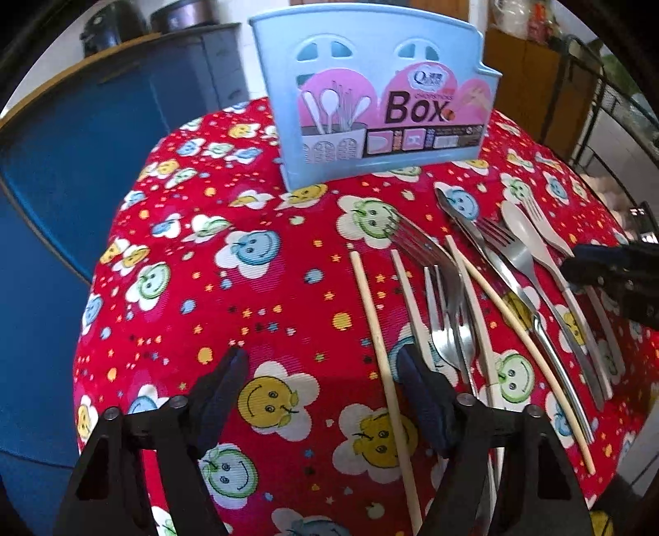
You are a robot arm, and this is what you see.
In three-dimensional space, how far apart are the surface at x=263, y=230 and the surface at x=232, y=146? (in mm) 170
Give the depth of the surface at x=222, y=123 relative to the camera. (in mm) 284
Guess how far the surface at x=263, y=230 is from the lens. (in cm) 15.2
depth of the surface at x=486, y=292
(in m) 0.123
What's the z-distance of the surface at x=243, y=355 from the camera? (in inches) 4.2
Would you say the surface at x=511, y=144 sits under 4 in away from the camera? no
